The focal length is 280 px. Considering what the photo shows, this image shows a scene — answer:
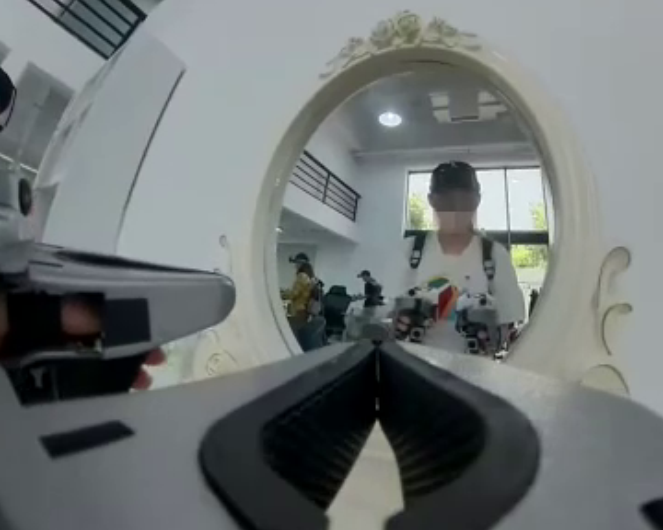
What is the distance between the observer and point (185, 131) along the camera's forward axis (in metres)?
0.743

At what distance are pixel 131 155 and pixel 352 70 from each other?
0.870 metres

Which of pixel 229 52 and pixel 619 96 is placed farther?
pixel 229 52

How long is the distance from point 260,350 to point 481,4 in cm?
75.7

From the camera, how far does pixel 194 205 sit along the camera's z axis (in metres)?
0.616

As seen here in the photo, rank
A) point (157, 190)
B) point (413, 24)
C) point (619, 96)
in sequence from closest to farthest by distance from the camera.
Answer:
point (619, 96), point (413, 24), point (157, 190)

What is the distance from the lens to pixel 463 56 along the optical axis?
0.325m

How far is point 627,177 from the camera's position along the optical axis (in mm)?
221

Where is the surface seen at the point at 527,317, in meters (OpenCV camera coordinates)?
(0.223, 0.070, 0.278)

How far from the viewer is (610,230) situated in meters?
0.222

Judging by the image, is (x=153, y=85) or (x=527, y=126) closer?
(x=527, y=126)

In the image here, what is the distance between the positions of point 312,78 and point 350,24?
207 millimetres

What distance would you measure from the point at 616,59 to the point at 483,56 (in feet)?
0.777

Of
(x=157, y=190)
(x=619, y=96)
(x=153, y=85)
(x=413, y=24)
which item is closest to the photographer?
(x=619, y=96)

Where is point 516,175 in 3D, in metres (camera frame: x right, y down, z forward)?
(0.253, -0.115, 0.313)

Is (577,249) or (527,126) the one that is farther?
(527,126)

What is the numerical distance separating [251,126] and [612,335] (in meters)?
0.721

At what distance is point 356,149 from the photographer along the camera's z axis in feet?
1.484

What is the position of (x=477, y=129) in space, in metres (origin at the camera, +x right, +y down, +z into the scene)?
(0.221, -0.201, 0.348)

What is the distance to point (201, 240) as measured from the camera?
56.7 cm

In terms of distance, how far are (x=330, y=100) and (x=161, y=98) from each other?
0.855 metres

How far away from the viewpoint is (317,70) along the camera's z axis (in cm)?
46.5

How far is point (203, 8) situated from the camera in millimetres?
1115
